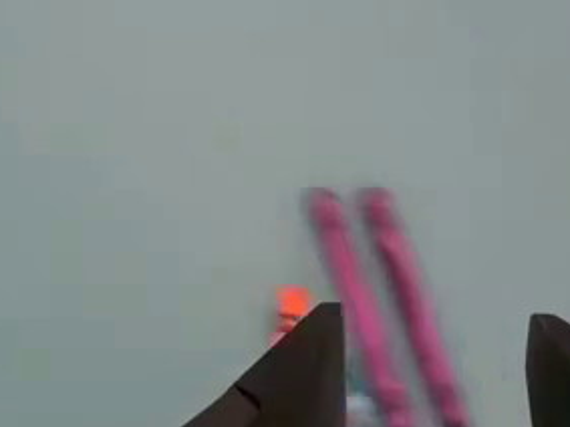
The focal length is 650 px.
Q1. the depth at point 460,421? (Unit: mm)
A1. It's roughly 207 millimeters from the lens.

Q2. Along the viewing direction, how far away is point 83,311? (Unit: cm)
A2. Roughly 19.9 centimeters from the viewpoint.

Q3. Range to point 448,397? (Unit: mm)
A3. Estimated at 208 millimeters.

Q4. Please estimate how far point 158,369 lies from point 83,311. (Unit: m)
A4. Close to 0.027 meters.

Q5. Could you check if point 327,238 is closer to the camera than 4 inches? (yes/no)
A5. No

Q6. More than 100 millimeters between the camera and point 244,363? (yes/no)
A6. Yes

